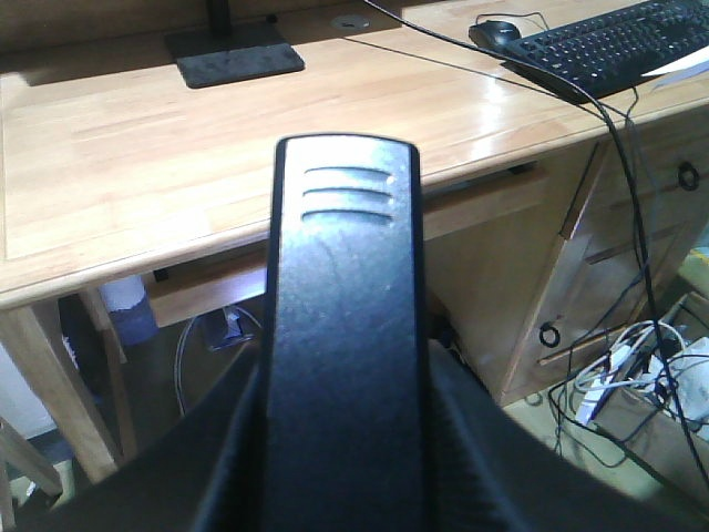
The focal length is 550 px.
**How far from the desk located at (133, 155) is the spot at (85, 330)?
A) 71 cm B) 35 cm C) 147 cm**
A

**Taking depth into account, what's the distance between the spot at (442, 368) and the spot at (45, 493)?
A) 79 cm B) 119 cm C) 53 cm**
B

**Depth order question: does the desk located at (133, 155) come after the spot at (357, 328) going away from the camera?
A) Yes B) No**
A

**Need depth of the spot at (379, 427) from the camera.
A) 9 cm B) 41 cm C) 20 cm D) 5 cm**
A

